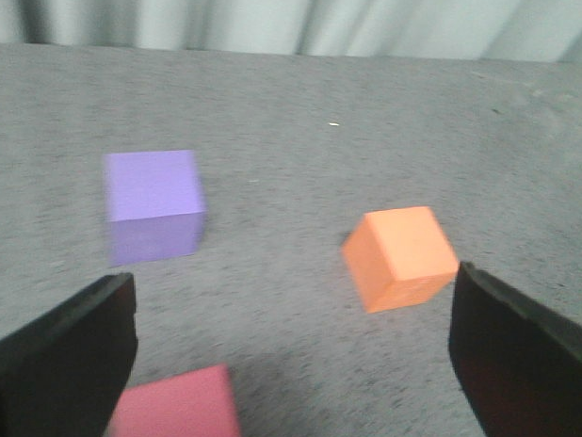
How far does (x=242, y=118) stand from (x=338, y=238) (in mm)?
169

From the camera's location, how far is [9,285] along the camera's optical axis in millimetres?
329

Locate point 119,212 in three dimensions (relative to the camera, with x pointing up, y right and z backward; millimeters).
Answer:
(4, -116, -315)

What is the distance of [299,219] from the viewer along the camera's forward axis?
1.396 feet

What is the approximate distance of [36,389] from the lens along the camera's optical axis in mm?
69

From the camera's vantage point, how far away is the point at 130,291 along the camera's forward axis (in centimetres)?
10.0

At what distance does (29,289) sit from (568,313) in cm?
45.8

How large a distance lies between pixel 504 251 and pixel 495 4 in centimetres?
37.0

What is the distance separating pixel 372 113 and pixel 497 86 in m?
0.235

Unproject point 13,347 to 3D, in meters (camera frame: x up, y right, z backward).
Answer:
(-0.019, -0.041, -0.070)

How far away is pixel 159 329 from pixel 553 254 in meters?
0.394

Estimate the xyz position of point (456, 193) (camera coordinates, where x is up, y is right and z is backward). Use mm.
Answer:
(27, 179, -500)

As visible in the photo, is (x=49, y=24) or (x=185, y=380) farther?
(x=49, y=24)

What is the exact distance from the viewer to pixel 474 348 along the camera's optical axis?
3.65 inches

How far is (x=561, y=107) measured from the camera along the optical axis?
664mm

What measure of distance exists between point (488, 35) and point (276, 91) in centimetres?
35.9

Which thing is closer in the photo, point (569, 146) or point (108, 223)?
point (108, 223)

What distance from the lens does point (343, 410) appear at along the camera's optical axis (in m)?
0.335

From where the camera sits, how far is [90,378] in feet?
0.276

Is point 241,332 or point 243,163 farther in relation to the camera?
point 243,163

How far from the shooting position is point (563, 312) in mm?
438

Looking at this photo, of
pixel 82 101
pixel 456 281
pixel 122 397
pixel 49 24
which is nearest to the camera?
pixel 456 281

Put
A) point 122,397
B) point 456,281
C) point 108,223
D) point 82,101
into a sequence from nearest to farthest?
1. point 456,281
2. point 122,397
3. point 108,223
4. point 82,101
